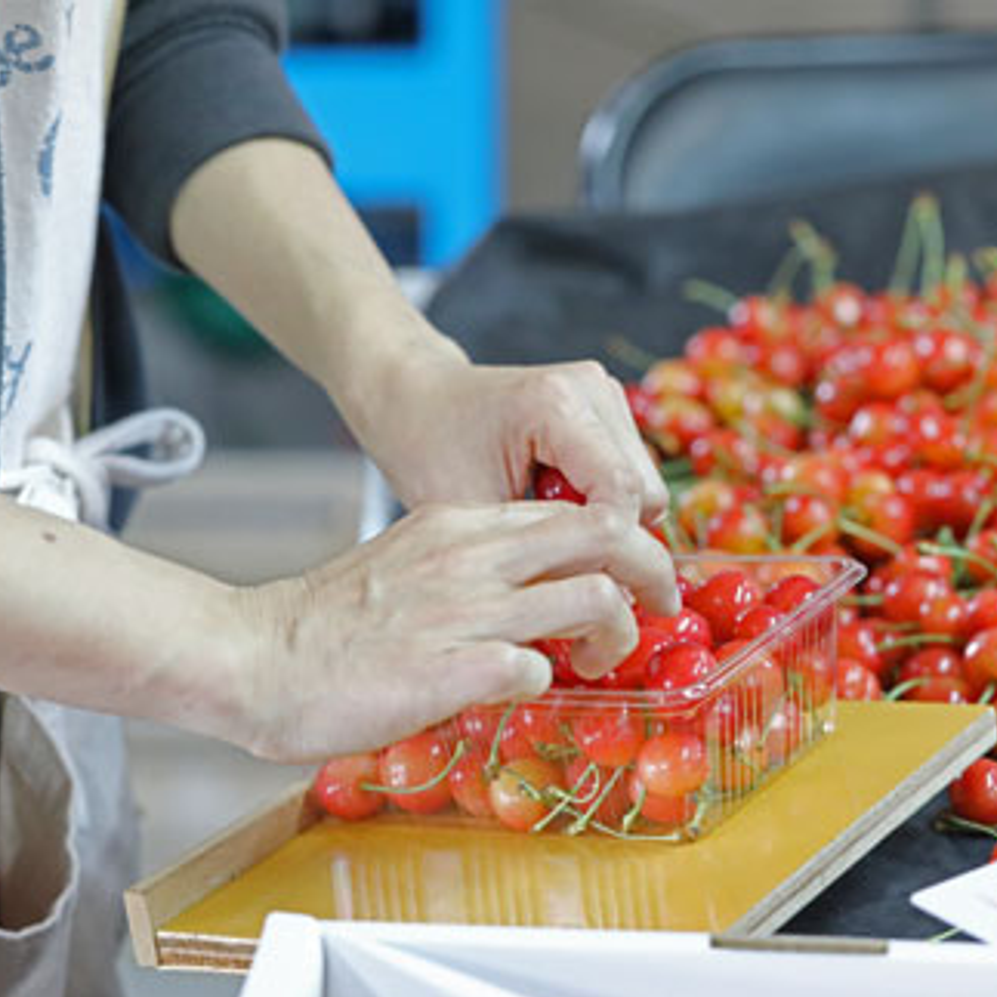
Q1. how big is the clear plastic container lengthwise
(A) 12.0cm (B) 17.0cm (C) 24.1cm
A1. (B) 17.0cm

